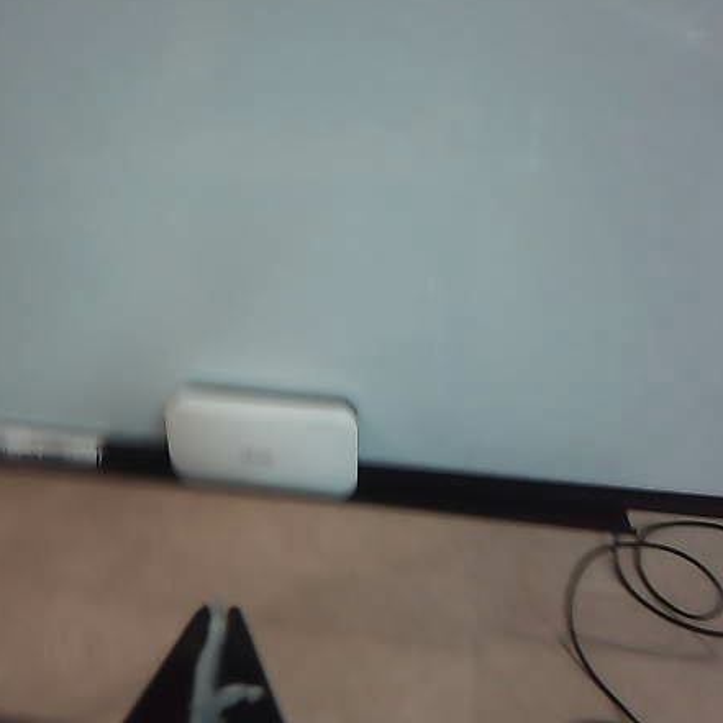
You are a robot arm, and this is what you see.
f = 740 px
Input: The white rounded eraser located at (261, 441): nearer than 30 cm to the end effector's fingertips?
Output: No
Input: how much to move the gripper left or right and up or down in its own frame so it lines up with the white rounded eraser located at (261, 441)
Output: 1.6 cm left, 22.9 cm down
